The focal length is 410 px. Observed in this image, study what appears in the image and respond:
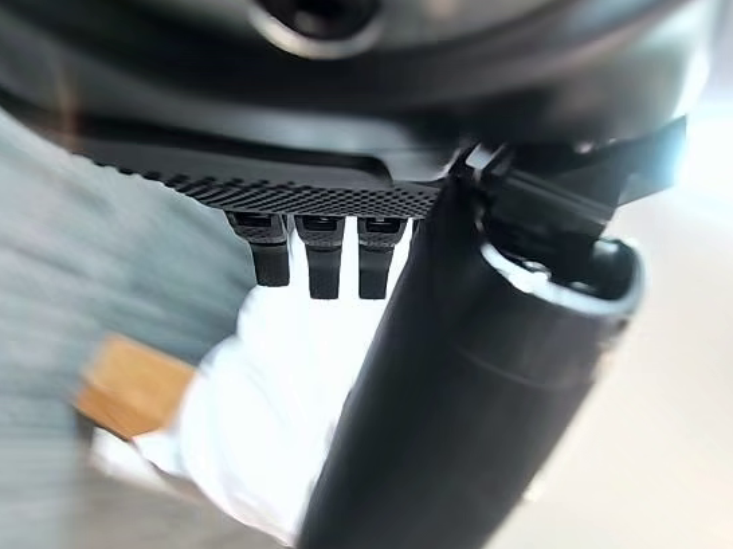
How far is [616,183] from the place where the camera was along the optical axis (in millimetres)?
58

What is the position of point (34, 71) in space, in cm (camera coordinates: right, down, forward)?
(-3.9, -2.4, 4.9)

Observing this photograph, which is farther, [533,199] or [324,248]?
[324,248]

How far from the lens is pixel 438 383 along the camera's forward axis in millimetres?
62

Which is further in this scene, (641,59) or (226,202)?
(226,202)

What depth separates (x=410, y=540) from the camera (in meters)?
0.07

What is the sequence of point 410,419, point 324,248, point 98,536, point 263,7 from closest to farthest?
point 263,7 → point 410,419 → point 324,248 → point 98,536

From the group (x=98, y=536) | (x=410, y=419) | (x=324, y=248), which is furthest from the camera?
(x=98, y=536)

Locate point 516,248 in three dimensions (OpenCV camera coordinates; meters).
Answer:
(0.023, -0.004, 0.062)

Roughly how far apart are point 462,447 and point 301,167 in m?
0.05

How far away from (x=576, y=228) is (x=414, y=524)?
0.06 m

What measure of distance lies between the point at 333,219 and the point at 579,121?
0.10 metres

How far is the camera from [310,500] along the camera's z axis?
3.34 inches

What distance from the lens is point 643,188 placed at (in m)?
0.06

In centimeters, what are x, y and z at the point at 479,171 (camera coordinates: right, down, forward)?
(1.7, -1.5, 6.1)

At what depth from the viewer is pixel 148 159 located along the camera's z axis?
2.52 inches

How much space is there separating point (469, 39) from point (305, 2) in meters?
0.02

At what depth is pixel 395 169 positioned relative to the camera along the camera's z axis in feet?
0.21

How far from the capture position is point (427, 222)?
0.07m

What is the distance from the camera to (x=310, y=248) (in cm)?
17.5

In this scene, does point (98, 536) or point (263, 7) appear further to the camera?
point (98, 536)

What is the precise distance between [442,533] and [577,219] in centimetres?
5.9

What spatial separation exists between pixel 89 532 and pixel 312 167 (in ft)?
3.34
